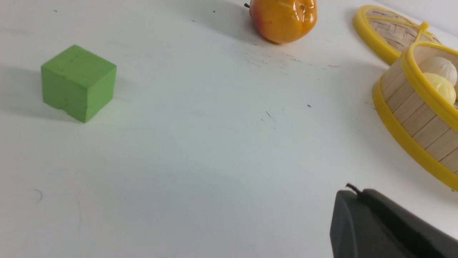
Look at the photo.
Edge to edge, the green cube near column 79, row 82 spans 51 mm.
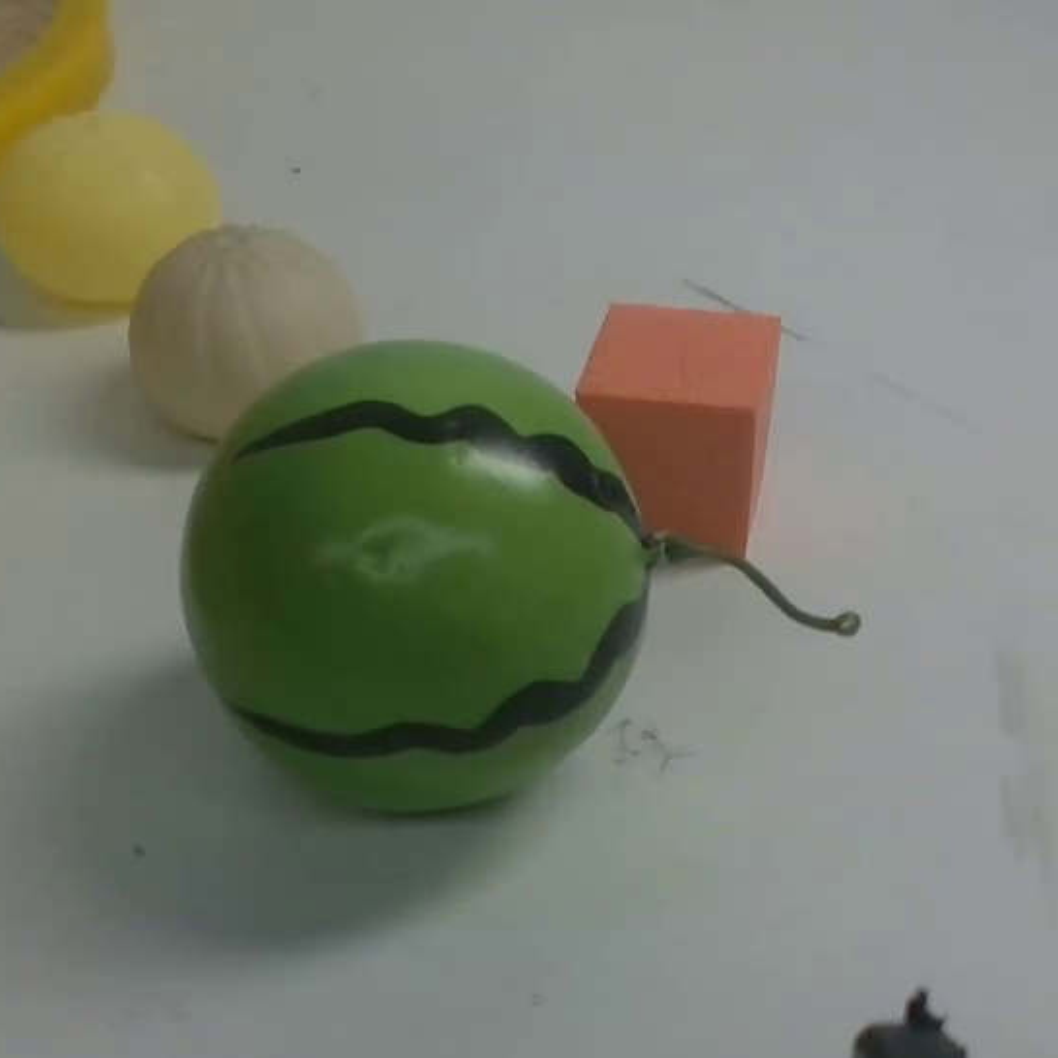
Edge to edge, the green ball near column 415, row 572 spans 69 mm.
